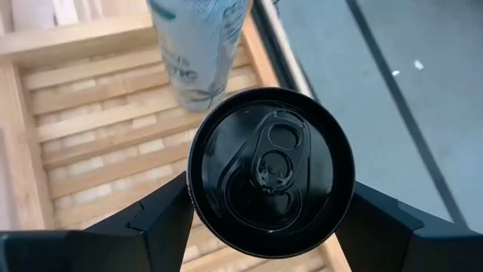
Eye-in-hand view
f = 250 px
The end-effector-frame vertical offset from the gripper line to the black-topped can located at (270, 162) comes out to 1.8 cm up.
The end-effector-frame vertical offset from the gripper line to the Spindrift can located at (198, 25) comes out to 6.5 cm up.
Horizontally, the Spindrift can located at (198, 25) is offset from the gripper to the left.
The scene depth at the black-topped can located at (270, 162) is 8.5 cm.
